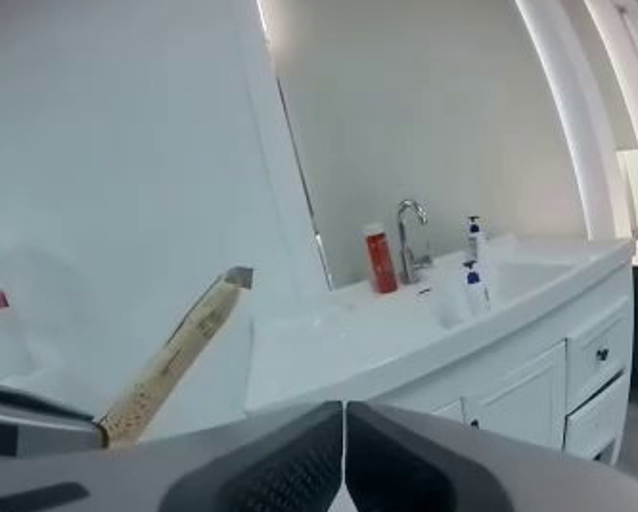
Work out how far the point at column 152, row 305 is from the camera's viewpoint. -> Maybe 81.2 centimeters.
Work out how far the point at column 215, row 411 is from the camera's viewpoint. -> Maybe 83.7 centimeters.
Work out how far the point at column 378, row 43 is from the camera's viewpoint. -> Maybe 106.6 centimeters.
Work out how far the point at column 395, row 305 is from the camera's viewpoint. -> Maybe 80.6 centimeters.
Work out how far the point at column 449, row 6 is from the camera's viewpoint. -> Maybe 112.8 centimeters.
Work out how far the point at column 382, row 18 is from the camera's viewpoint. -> Maybe 106.8 centimeters.
